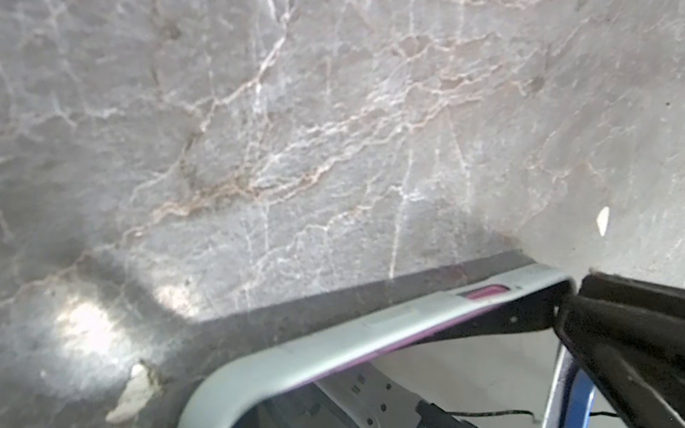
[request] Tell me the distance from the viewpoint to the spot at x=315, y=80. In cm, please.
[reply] Around 10.3 cm
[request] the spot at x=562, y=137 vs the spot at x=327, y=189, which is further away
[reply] The spot at x=562, y=137
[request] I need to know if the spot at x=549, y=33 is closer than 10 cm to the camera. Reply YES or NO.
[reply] NO
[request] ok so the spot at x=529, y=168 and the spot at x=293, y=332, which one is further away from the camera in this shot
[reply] The spot at x=529, y=168
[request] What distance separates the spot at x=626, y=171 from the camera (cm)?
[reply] Around 23.0 cm
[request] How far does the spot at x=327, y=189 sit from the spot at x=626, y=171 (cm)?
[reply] Around 15.7 cm
